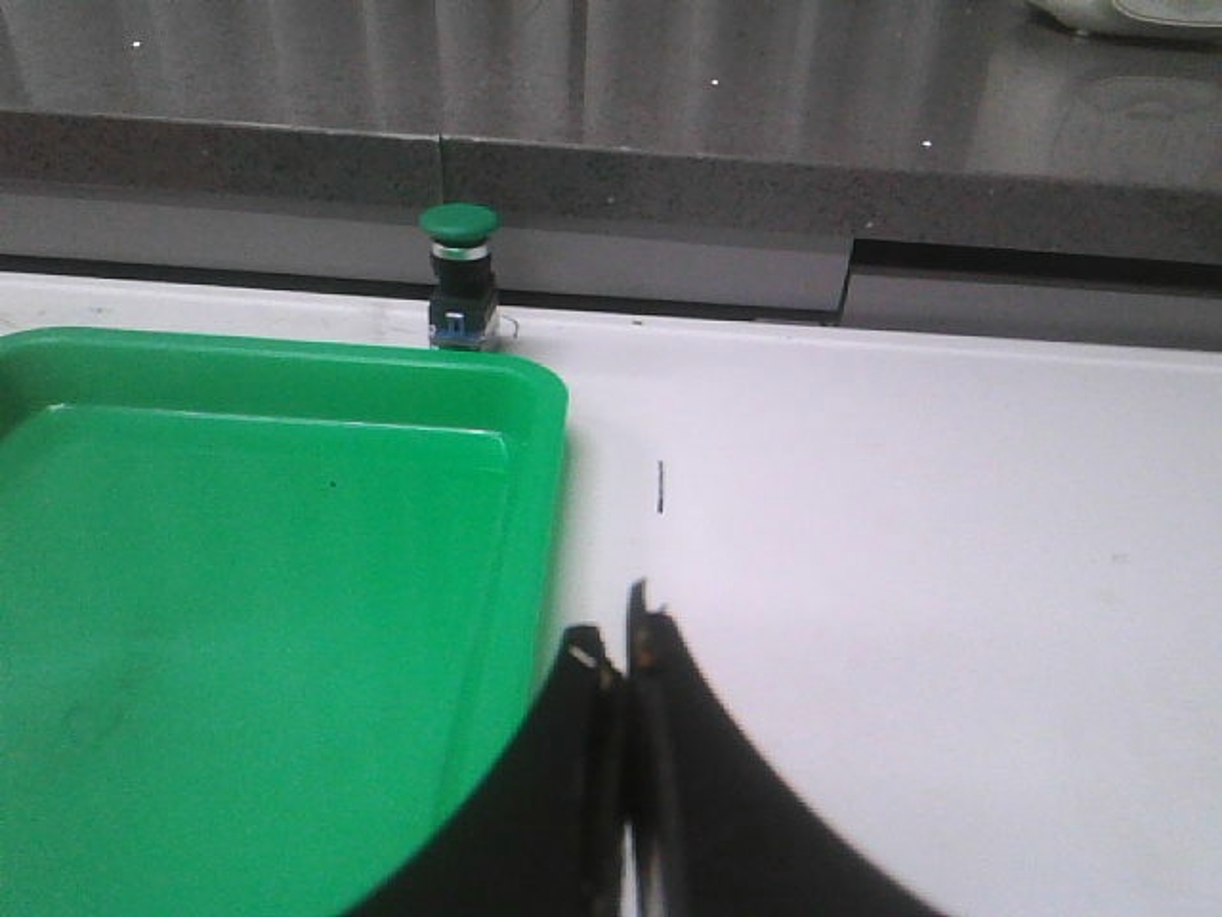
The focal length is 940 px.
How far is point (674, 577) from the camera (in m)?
0.354
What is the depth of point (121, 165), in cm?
50.3
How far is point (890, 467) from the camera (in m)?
0.423
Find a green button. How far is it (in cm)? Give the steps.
Position in the image: (455, 224)
Opposite edges: (421, 224), (499, 224)
Size in pixels = 499 - 421 = 78 px
True size ≈ 3.7 cm
Distance = focal length · true size / size in pixels = 940 · 3.7 / 78 = 44.6 cm
